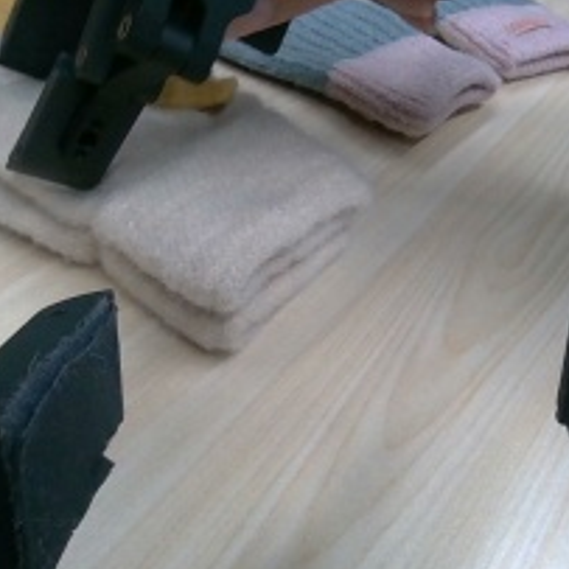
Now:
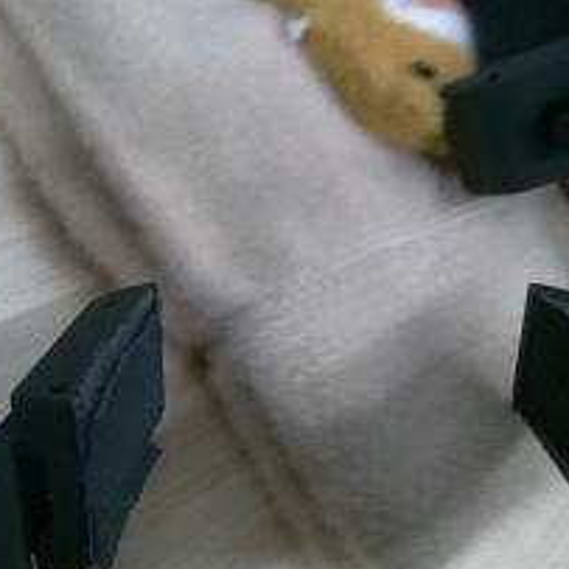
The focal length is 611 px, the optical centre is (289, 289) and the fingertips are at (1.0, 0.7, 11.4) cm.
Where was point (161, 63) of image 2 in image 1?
[19, 107]
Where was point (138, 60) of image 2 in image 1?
[2, 115]
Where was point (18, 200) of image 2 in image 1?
out of view
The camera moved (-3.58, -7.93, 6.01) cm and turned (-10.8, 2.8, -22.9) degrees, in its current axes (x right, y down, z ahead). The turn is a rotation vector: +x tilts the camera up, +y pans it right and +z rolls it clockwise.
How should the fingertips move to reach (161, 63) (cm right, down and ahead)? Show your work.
In image 1: (19, 107)
Lens distortion: small
Without the rotation = (19, 107) rotated by (10.8, -2.8, 22.9) degrees = (83, -142)
Parallax in y = -142 − 63 = -205 px
Pixels from centre = -142 − 289 = -431 px
Depth = (focal length × move down − pixels from centre × move ahead) ÷ parallax = (611 × (-7.93) − (-431) × 6.01) ÷ (-205) = (-4845.23 − (-2590.31)) ÷ (-205) = -2254.92 ÷ (-205) = 11.0 cm
Right of the camera = (x − centre x) × depth ÷ focal length = (161 − 289) × 11.0 ÷ 611 = -2.3 cm
Down from the camera = (y − centre y) × depth ÷ focal length = (63 − 289) × 11.0 ÷ 611 = -4.1 cm
Offset = (right, down, depth) − fingertips = (-2.3, -4.1, 11.0) − (1.0, 0.7, 11.4) = (-3.3, -4.8, -0.4) cm
Would the fingertips close on that exact spot? no
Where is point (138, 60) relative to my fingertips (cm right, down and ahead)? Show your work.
In image 1: (2, 115)
Lens distortion: small
Without the rotation = (2, 115) rotated by (10.8, -2.8, 22.9) degrees = (62, -141)
Parallax in y = -141 − 60 = -201 px
Pixels from centre = -141 − 289 = -430 px
Depth = (focal length × move down − pixels from centre × move ahead) ÷ parallax = (611 × (-7.93) − (-430) × 6.01) ÷ (-201) = (-4845.23 − (-2584.3)) ÷ (-201) = -2260.93 ÷ (-201) = 11.2 cm
Right of the camera = (x − centre x) × depth ÷ focal length = (138 − 289) × 11.2 ÷ 611 = -2.8 cm
Down from the camera = (y − centre y) × depth ÷ focal length = (60 − 289) × 11.2 ÷ 611 = -4.2 cm
Offset = (right, down, depth) − fingertips = (-2.8, -4.2, 11.2) − (1.0, 0.7, 11.4) = (-3.8, -4.9, -0.2) cm
Would the fingertips close on that exact spot? no
